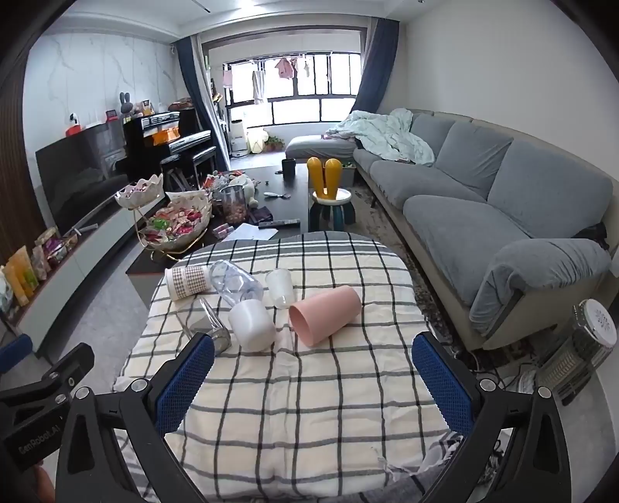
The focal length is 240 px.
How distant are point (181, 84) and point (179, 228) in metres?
3.410

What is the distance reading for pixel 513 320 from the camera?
47.8 centimetres

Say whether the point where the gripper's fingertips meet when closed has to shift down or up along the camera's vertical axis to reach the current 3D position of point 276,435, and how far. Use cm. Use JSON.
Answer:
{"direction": "down", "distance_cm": 19.0}

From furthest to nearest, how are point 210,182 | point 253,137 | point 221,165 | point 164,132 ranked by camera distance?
point 253,137 > point 221,165 > point 164,132 > point 210,182

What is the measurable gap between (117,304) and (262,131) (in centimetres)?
419.6

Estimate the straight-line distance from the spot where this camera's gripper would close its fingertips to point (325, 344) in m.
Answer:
0.269

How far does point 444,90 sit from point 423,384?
279.0 centimetres

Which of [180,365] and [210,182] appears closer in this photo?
[180,365]

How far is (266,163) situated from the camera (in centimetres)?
354.1

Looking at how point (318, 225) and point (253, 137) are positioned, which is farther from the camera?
point (253, 137)

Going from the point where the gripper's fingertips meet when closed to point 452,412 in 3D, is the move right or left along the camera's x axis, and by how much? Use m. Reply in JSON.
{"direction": "right", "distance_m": 0.049}

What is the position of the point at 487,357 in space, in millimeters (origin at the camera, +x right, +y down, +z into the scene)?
(742, 390, 763)

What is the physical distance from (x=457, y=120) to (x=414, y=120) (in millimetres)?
704

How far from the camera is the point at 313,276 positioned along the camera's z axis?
51.5 centimetres

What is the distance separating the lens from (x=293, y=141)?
2.564 metres

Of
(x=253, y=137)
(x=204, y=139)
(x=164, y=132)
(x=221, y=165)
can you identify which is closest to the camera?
(x=164, y=132)

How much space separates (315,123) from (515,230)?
14.267ft

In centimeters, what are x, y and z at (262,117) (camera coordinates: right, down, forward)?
(-101.5, -294.0, 399.2)

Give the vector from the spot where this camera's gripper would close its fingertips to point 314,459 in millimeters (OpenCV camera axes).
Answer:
(1, 210, 103)

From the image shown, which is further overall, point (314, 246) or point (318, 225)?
point (318, 225)

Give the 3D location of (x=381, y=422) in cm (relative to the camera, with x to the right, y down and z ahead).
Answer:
(9.3, 21.4, 26.7)

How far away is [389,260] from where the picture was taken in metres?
0.547

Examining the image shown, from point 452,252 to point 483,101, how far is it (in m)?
1.677

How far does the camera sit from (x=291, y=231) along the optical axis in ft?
2.788

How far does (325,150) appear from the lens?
2.325 m

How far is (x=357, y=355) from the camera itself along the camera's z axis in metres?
0.360

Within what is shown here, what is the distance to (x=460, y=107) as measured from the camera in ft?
5.156
